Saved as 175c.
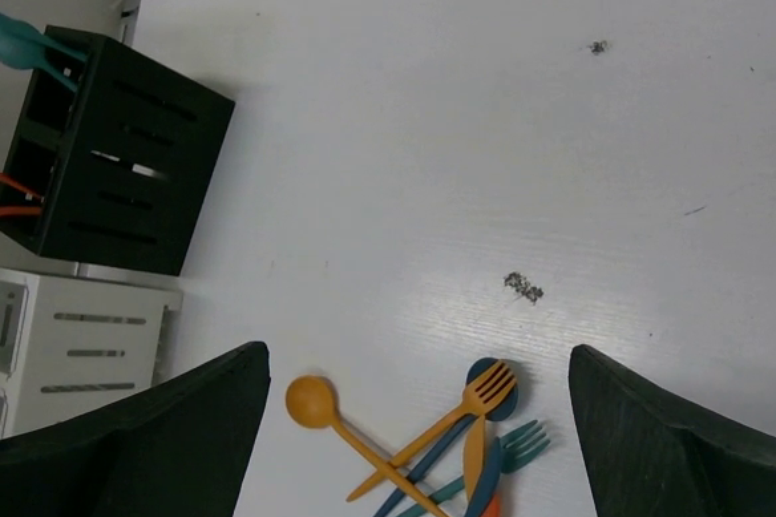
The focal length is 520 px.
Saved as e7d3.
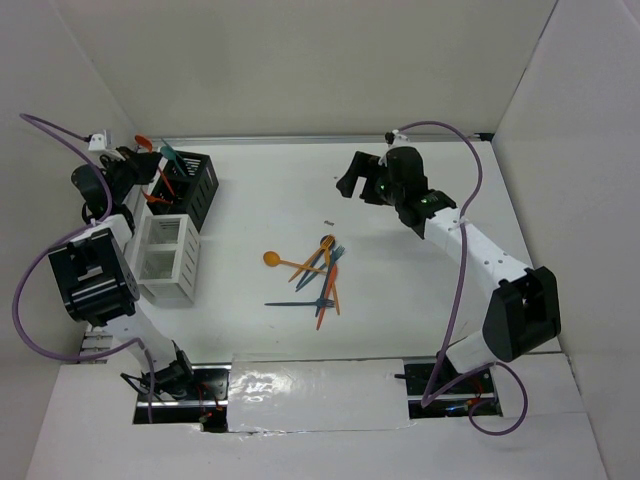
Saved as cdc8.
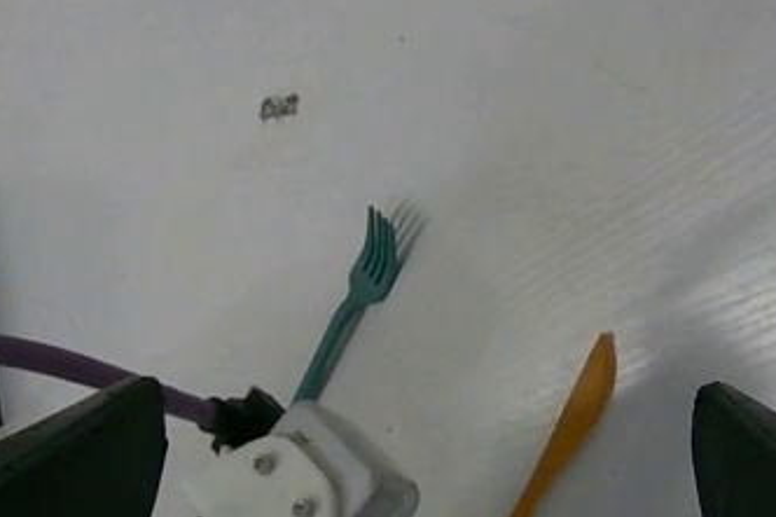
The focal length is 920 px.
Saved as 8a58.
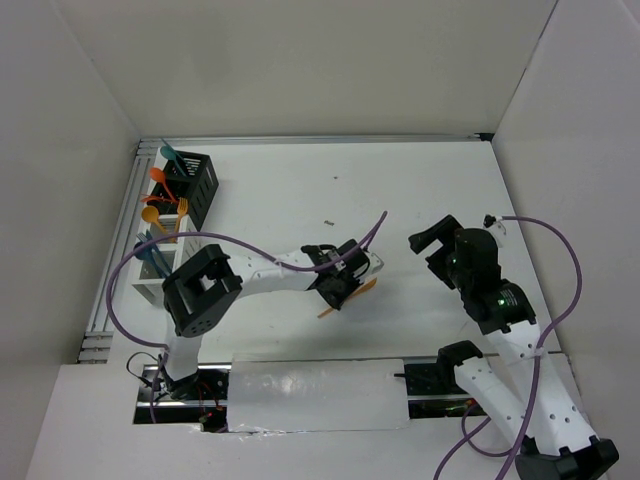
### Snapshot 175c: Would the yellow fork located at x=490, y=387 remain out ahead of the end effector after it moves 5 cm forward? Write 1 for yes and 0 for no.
1

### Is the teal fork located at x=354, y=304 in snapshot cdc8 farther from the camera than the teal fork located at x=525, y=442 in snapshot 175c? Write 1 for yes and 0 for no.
1

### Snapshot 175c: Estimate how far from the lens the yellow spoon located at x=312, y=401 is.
about 42.1 cm

